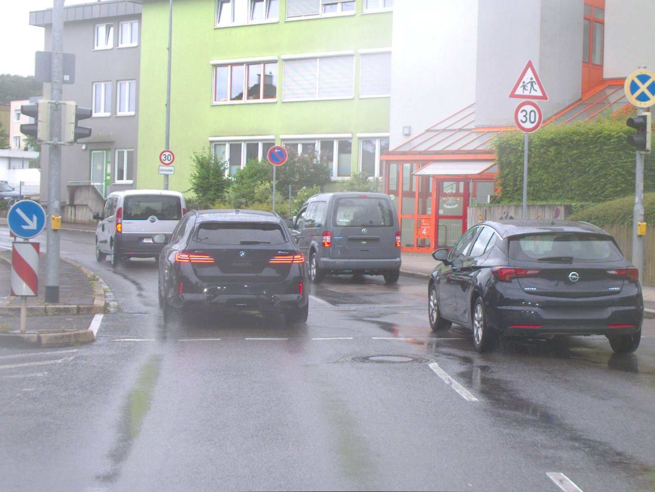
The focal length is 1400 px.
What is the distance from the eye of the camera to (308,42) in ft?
186

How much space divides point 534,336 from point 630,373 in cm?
103

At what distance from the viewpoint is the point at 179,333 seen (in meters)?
16.9

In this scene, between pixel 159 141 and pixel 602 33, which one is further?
pixel 159 141

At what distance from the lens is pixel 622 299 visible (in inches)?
565

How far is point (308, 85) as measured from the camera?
185 feet

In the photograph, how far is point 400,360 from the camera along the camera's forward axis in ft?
47.2

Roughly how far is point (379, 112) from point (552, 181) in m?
21.9

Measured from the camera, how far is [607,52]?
146 ft

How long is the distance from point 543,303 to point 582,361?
27.9 inches

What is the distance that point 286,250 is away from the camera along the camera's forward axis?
17428 millimetres

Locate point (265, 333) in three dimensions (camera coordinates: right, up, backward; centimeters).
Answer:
(-76, -107, -1731)

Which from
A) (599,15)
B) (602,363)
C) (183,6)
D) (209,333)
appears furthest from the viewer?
(183,6)

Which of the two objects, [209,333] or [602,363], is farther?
[209,333]

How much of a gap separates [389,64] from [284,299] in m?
37.4

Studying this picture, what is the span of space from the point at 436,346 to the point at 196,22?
4674 cm

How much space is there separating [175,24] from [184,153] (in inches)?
413

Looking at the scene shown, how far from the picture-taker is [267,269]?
56.8ft

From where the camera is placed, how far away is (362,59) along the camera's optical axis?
54688 millimetres

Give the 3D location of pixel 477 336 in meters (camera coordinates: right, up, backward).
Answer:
(1.53, -0.91, -14.28)

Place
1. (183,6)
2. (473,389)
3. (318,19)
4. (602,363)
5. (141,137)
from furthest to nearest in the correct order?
(141,137)
(183,6)
(318,19)
(602,363)
(473,389)

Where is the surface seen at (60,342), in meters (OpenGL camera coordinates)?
(-2.94, -1.06, -15.50)

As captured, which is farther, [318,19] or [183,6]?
[183,6]
